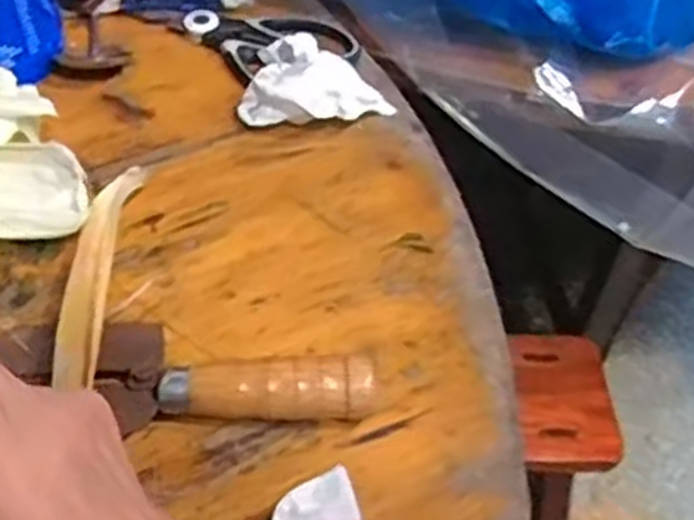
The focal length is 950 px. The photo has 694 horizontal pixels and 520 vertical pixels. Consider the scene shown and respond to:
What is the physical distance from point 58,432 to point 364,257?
0.931ft

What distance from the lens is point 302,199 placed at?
0.57 meters

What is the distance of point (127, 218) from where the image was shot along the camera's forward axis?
0.56 m

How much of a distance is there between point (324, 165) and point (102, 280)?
165mm

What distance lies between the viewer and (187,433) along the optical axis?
0.47 meters

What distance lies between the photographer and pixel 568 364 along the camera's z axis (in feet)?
3.56

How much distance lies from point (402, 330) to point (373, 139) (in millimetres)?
147

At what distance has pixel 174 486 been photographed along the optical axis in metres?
0.45

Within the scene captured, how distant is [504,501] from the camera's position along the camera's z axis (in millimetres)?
461

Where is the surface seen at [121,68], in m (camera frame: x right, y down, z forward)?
(-0.155, -0.132, 0.644)

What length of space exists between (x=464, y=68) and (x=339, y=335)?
28.1 cm

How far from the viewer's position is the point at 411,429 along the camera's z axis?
483 mm

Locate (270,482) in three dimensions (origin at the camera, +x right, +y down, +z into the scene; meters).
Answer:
(-0.037, 0.105, 0.457)

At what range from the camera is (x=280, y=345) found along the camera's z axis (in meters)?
0.51

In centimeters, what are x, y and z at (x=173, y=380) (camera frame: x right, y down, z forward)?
(-8.5, 5.8, 46.2)

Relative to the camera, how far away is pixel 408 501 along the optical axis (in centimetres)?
46.1
